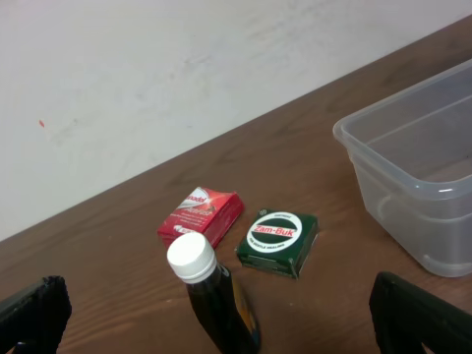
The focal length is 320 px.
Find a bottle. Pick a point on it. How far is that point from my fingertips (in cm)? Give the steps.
Where the fingertips would meet: at (208, 290), depth ≈ 9.5 cm
Bottle: at (221, 308), depth ≈ 22.1 cm
Forward = object depth − fingertip depth = 22.1 − 9.5 = 12.6 cm
Right of the fingertips ≈ 0.8 cm
Down from the fingertips ≈ 5.7 cm
Straight-line distance = √(forward² + right² + down²) = √(12.6² + 0.8² + 5.7²) = 13.9 cm
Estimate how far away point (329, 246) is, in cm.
31.3
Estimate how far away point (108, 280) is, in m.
0.41
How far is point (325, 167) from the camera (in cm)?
41.7
